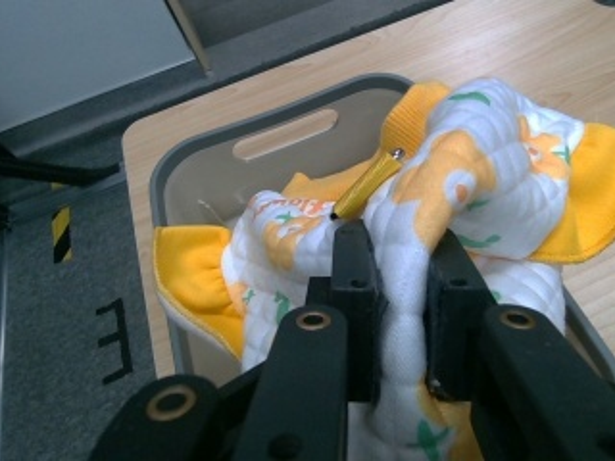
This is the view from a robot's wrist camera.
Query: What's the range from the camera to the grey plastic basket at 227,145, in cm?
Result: It's 31.0 cm away.
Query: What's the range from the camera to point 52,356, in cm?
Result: It's 104.6 cm away.
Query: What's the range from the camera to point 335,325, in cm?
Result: It's 7.0 cm away.
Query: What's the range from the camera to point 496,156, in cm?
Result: It's 10.0 cm away.
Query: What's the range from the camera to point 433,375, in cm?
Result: It's 8.1 cm away.
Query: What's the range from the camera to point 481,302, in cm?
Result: It's 7.5 cm away.
